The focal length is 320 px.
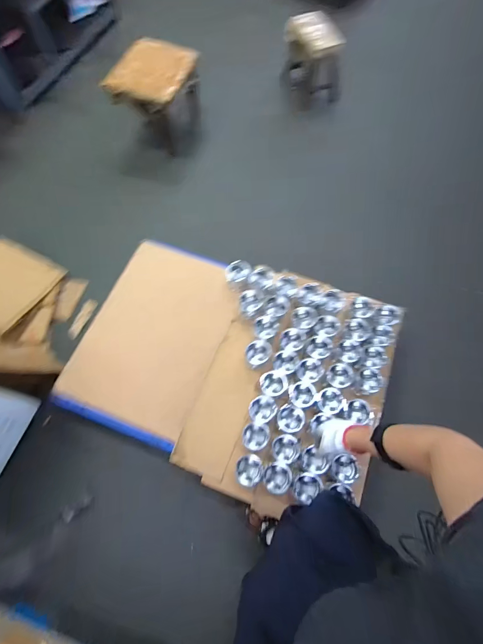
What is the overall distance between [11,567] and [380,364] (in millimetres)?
1589

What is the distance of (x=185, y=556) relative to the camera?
1.282 metres

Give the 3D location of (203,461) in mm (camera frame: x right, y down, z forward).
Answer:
(-135, 501, 1167)

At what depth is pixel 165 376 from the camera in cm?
186.1

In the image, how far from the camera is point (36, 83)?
2118mm

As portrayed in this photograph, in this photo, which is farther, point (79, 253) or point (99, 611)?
point (79, 253)

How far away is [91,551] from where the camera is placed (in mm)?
1244

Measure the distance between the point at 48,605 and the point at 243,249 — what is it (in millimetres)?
2031

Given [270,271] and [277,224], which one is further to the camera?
[277,224]

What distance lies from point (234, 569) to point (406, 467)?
1.119m

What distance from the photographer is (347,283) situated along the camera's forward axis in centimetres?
209.6

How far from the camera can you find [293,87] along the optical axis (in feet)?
7.390

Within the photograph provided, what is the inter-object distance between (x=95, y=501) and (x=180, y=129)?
7.098 ft

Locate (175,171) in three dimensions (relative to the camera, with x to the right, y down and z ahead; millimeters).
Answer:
(-413, -947, 2045)

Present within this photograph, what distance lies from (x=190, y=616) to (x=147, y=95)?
230.5 centimetres

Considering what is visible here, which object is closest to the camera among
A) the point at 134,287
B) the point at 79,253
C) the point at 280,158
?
the point at 134,287

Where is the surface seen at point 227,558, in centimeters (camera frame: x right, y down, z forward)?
(-5.4, 92.1, 126.6)

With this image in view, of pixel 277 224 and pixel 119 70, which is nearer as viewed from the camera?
pixel 119 70

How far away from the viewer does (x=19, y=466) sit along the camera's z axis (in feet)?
4.246

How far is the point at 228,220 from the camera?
86.98 inches

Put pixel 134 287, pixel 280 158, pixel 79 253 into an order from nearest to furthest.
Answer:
pixel 134 287 → pixel 79 253 → pixel 280 158

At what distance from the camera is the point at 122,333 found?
5.734 feet

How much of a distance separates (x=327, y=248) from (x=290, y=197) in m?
0.414
